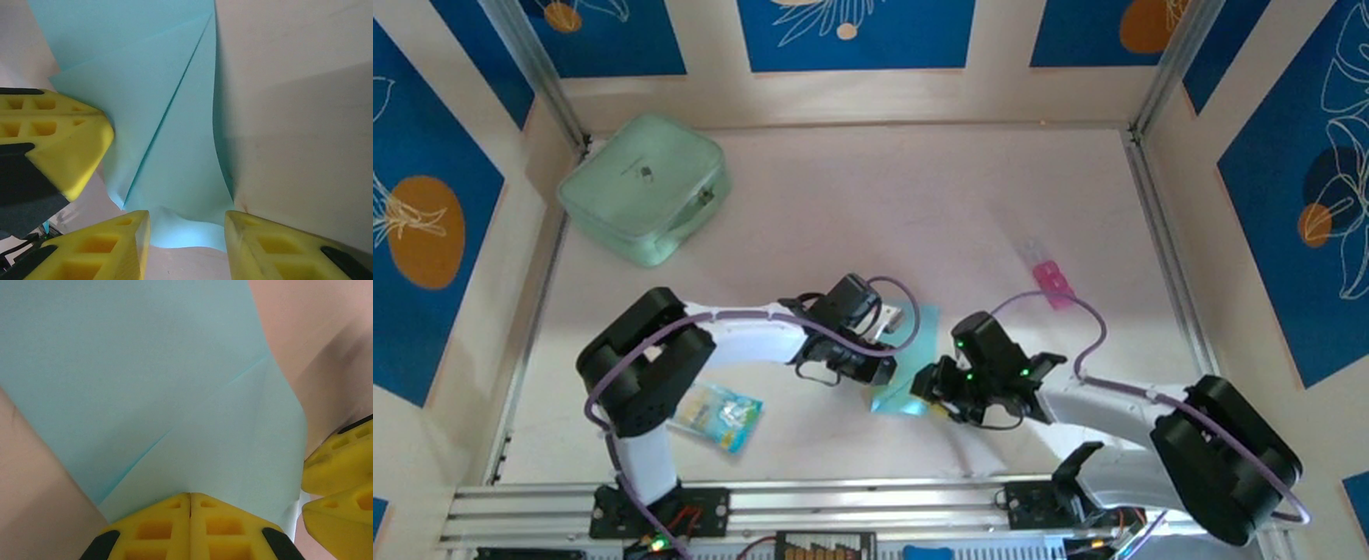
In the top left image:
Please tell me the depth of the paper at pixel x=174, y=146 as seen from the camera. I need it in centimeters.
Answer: about 9 centimeters
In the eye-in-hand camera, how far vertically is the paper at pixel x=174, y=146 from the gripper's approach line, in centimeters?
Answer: up: 3 centimeters
